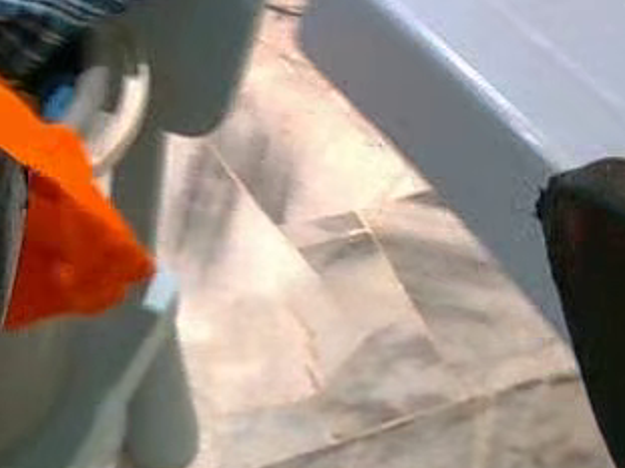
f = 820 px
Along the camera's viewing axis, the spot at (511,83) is 25.9 centimeters out.
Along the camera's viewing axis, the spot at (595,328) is 9.5 centimeters out.
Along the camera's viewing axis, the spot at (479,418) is 108.8 centimeters out.
